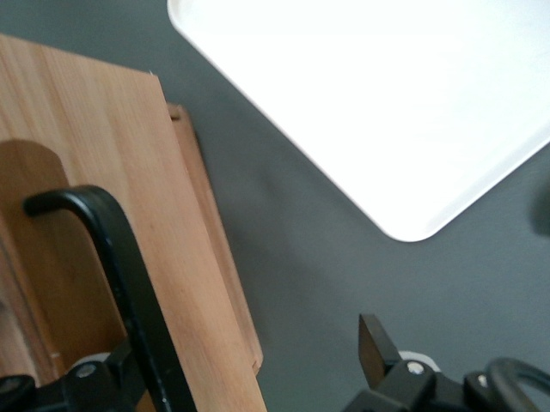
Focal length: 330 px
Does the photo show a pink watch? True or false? False
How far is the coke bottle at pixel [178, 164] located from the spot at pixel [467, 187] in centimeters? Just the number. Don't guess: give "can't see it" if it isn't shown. can't see it
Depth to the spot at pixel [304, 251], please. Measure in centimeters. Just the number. 38.9
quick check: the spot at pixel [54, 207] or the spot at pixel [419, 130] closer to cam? spot at pixel [54, 207]
